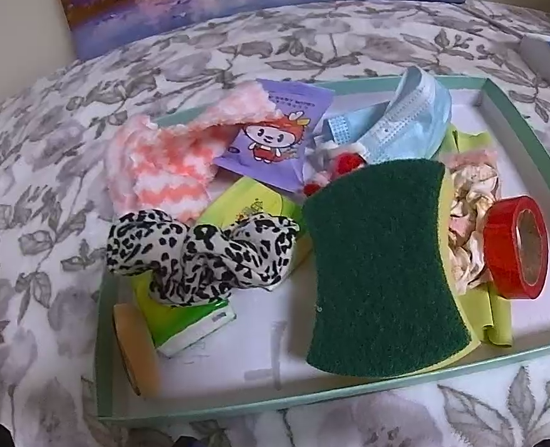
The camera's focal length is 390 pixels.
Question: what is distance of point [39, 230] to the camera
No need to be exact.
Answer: 0.31 m

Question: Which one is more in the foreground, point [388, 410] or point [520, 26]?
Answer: point [388, 410]

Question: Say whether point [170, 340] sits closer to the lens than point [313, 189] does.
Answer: yes

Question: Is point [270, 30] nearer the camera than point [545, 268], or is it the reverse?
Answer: point [545, 268]

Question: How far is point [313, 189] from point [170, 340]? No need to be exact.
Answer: 0.12 m

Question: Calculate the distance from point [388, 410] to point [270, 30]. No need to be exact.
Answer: 0.45 m

